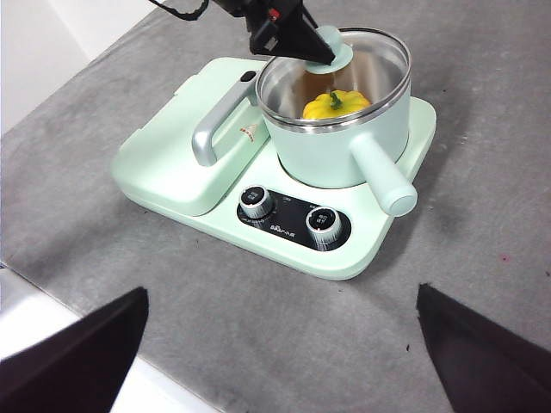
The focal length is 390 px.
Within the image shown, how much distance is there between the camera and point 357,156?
1.194 feet

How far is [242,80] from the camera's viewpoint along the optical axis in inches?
18.26

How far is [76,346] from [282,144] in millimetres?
329

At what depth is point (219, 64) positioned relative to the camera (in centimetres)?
57.5

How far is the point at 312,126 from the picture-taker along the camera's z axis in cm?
35.8

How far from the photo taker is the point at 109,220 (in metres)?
0.562

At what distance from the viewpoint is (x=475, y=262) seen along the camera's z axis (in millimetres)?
386

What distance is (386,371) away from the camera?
347 millimetres

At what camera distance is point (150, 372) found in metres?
0.404

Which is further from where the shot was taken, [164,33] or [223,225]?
[164,33]

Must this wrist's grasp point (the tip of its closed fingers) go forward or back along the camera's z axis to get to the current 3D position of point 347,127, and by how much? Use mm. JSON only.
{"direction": "forward", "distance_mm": 231}

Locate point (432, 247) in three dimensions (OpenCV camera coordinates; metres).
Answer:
(0.158, 0.044, 0.408)

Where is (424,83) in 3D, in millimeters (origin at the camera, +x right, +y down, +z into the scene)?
(206, -179, 568)

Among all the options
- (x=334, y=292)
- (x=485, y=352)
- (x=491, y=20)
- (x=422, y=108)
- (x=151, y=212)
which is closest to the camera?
(x=485, y=352)

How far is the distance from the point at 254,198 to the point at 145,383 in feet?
0.721

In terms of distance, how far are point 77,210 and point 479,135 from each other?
574 millimetres

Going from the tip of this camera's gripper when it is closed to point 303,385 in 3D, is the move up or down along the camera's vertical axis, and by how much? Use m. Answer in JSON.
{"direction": "down", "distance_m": 0.136}

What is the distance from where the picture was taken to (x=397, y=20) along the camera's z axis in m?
0.690

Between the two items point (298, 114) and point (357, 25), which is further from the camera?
point (357, 25)

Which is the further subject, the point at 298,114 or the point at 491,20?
the point at 491,20

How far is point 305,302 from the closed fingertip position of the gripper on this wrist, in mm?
293

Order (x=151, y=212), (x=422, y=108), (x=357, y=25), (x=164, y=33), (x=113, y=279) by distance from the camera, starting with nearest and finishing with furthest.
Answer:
(x=422, y=108)
(x=113, y=279)
(x=151, y=212)
(x=357, y=25)
(x=164, y=33)

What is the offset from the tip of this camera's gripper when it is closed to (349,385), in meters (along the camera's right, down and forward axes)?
(0.059, 0.131, 0.224)

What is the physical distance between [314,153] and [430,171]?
17.1cm

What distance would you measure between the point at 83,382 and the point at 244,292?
34.7 cm

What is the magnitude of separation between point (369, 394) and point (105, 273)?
1.160 ft

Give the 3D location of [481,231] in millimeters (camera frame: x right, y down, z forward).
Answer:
(207, 28, 405)
